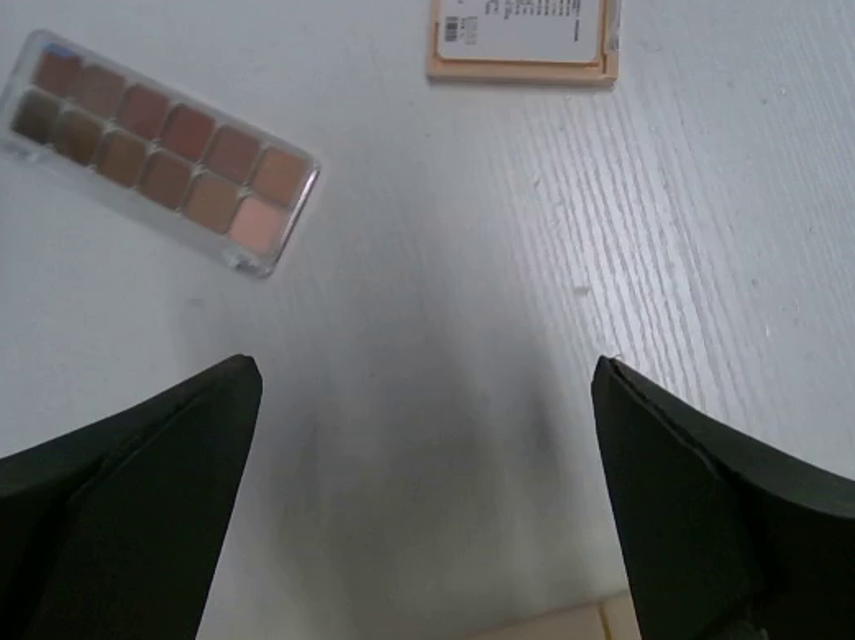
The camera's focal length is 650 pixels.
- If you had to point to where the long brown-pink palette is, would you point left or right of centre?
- Left
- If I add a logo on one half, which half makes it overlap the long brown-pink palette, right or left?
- Left
